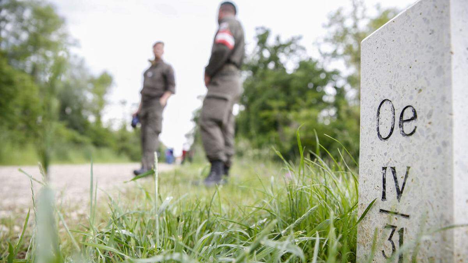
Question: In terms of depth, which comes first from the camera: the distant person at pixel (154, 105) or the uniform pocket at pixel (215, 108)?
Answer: That's the uniform pocket.

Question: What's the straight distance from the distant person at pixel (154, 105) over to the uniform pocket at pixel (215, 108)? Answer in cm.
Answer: Looks like 119 cm.

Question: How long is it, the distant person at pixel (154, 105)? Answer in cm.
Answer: 168 cm end to end.

